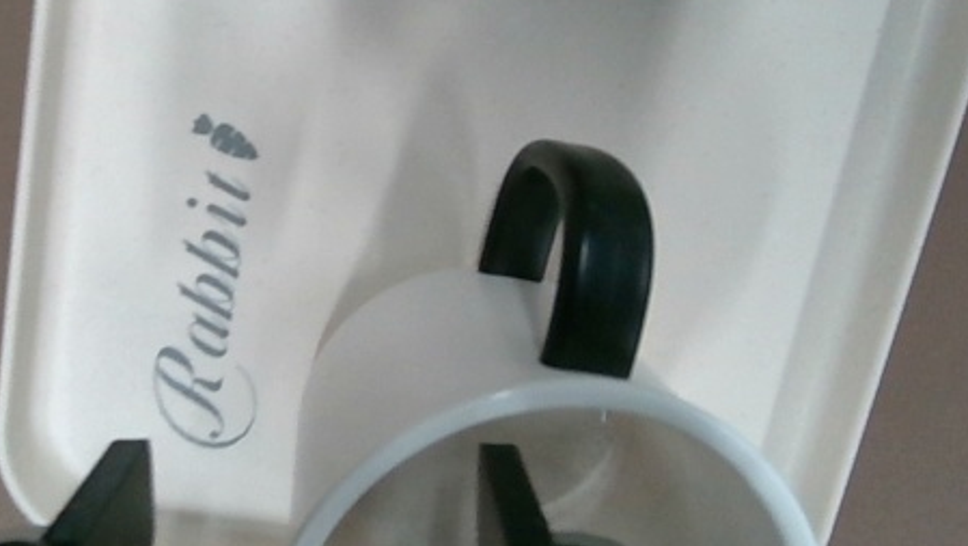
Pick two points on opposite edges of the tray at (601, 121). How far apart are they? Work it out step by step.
Actual size ~ 22.9 cm
Opposite edges: (24, 121), (958, 121)
Size in the image = 958 - 24 = 934 px
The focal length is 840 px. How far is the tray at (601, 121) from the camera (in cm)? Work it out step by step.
Distance = focal length * actual size / size in the image = 840 * 22.9 / 934 = 20.6 cm
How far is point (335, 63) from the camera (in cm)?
20.3
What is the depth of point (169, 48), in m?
0.201
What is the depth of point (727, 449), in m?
0.133
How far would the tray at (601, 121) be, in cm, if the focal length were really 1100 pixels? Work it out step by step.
Distance = focal length * actual size / size in the image = 1100 * 22.9 / 934 = 27.0 cm
